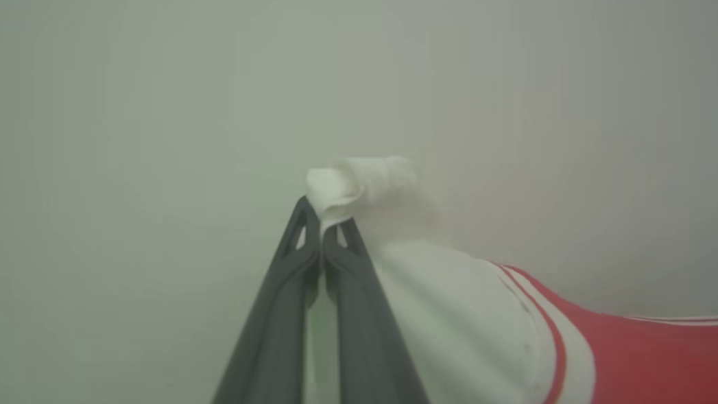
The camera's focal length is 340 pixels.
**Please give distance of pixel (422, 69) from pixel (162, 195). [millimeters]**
238 mm

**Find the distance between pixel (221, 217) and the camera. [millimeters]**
247 mm

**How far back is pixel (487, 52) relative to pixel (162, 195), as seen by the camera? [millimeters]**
86 mm

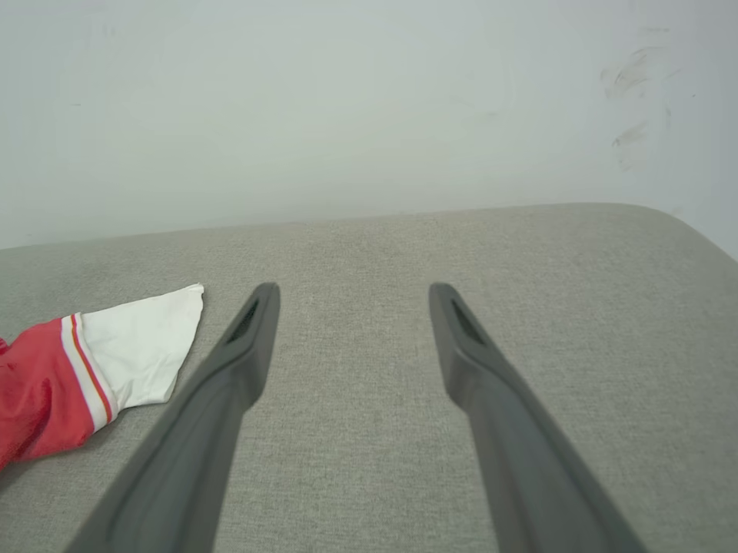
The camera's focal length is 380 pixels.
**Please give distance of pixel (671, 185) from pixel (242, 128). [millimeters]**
701 mm

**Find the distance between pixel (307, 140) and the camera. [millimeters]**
592 mm

